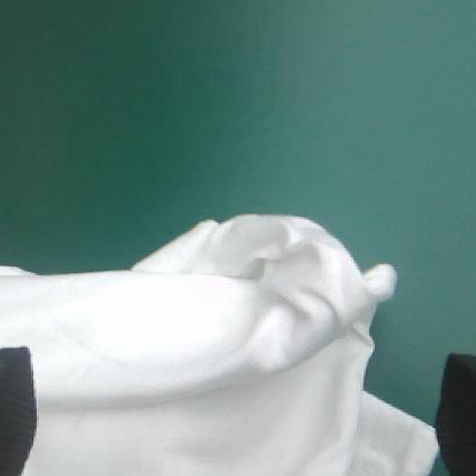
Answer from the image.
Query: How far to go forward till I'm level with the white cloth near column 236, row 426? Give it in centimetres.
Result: 7.2
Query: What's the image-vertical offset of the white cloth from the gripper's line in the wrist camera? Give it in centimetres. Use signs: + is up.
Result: -6.7
